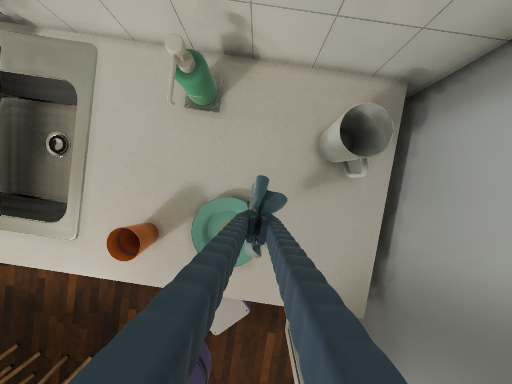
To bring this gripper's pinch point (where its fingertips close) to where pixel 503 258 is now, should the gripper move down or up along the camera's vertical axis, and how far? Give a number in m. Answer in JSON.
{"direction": "down", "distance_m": 0.047}

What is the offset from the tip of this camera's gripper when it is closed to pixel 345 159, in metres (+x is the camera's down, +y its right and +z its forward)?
(-0.125, 0.189, 0.091)

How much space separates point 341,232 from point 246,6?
51.8 cm

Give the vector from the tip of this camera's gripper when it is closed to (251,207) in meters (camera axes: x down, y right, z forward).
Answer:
(-0.029, -0.010, 0.016)

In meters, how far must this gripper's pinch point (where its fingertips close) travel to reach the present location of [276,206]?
0.050

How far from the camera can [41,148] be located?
25.32 inches

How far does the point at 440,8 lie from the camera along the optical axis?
0.279 meters

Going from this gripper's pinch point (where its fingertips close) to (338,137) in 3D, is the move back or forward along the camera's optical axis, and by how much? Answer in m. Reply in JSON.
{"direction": "forward", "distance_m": 0.041}

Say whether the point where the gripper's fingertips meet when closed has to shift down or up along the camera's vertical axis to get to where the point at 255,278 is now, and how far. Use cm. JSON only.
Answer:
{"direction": "down", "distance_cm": 17.3}

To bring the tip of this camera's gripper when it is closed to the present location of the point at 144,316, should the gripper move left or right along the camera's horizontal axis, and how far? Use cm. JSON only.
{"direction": "left", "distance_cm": 4.2}

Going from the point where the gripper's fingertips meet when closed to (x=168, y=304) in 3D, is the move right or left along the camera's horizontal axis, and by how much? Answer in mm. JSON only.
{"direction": "left", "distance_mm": 38}

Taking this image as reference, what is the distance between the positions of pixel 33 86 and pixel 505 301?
3.783 ft

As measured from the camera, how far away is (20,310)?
1452mm

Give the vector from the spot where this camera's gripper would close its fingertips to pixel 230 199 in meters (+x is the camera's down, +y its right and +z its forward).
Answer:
(-0.037, -0.065, 0.155)

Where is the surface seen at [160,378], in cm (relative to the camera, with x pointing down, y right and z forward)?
(5.0, -2.6, 4.9)

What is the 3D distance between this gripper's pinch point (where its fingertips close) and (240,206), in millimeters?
164

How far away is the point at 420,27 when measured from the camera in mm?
314

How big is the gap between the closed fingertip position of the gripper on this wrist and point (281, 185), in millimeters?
197

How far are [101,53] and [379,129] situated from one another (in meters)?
0.682

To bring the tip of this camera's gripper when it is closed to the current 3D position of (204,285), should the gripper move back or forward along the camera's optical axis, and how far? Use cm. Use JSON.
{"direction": "back", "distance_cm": 20.7}
